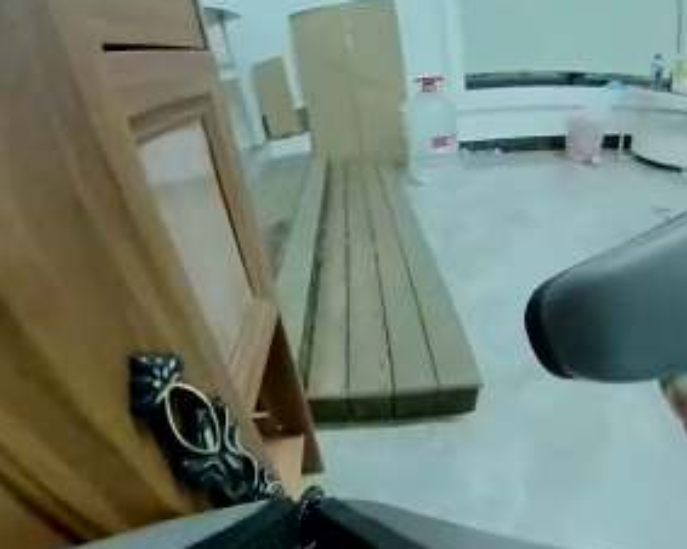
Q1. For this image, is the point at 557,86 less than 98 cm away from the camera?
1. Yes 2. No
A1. 2

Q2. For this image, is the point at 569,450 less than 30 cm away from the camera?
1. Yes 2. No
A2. 2

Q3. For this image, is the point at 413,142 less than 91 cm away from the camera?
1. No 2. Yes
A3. 1

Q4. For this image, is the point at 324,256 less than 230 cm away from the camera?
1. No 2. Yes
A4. 2

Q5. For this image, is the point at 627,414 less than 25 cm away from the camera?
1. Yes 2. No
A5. 2

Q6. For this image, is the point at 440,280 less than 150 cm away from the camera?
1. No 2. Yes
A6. 2

